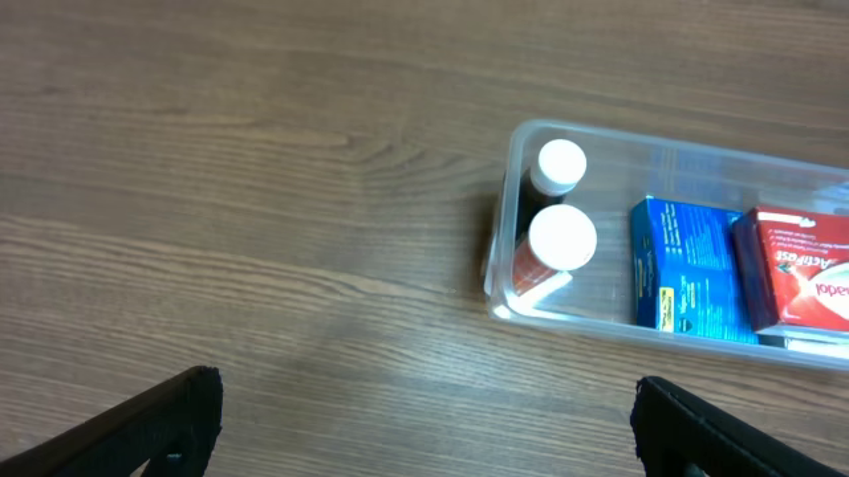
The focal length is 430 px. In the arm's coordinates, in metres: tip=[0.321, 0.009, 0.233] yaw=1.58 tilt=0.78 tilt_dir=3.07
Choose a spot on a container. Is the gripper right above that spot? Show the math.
Container: at (641, 166)
Where the gripper would land: (398, 384)
Gap right in the picture ≈ 0.172 m
Gap up in the picture ≈ 0.154 m
Picture right, in the arm's axes = (cos(yaw), sin(yaw)) = (cos(1.58), sin(1.58)) = (-0.009, 1.000)
Picture up, in the arm's axes = (-sin(yaw), cos(yaw)) = (-1.000, -0.009)
Move = gap right × picture right + gap up × picture up = 0.172 × (-0.009, 1.000) + 0.154 × (-1.000, -0.009) = (-0.156, 0.171) m
Goal = tip + move = (0.321, 0.009) + (-0.156, 0.171) = (0.165, 0.180) m
Length of the move = √((-0.156)² + 0.171²) = 0.231 m
Lined up (within 0.02 m)? 0.231 ≥ 0.02, so no
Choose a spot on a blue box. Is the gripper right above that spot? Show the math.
Blue box: at (687, 292)
Where the gripper would land: (398, 384)
Gap right in the picture ≈ 0.212 m
Gap up in the picture ≈ 0.066 m
Picture right, in the arm's axes = (cos(yaw), sin(yaw)) = (cos(1.58), sin(1.58)) = (-0.009, 1.000)
Picture up, in the arm's axes = (-sin(yaw), cos(yaw)) = (-1.000, -0.009)
Move = gap right × picture right + gap up × picture up = 0.212 × (-0.009, 1.000) + 0.066 × (-1.000, -0.009) = (-0.068, 0.211) m
Goal = tip + move = (0.321, 0.009) + (-0.068, 0.211) = (0.253, 0.220) m
Length of the move = √((-0.068)² + 0.211²) = 0.222 m
Lined up (within 0.02 m)? 0.222 ≥ 0.02, so no
